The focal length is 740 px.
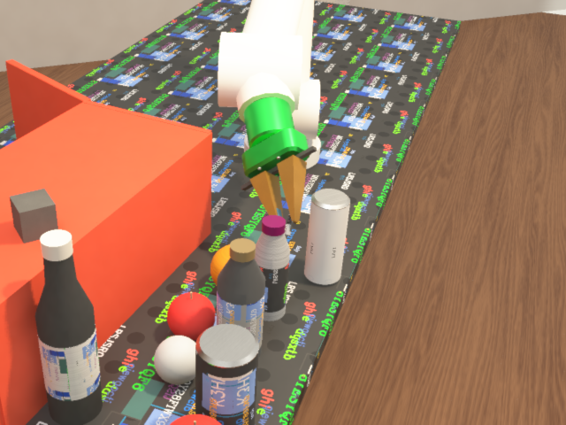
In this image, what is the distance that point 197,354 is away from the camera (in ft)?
2.465

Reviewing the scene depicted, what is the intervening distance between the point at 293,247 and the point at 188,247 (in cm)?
16.2

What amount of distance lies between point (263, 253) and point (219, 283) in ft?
0.302

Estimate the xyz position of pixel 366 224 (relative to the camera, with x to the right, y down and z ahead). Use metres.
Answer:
(0.136, 0.019, 1.205)

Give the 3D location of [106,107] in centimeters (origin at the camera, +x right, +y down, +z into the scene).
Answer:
(-27.0, -16.0, 111.6)

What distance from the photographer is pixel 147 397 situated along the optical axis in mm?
852

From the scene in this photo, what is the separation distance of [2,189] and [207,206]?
32.1 centimetres

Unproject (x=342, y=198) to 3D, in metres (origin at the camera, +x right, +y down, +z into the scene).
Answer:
(0.081, -0.019, 1.004)

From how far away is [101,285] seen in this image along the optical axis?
0.881 m

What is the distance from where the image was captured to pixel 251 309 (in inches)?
34.04

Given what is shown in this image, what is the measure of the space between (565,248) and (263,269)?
1.819 meters

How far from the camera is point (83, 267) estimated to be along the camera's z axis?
0.834 metres

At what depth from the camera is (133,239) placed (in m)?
0.925

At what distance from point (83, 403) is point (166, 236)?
284mm

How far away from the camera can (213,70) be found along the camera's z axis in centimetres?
175.2

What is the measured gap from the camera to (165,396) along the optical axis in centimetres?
85.5

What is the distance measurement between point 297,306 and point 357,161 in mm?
458

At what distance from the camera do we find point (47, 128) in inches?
41.06
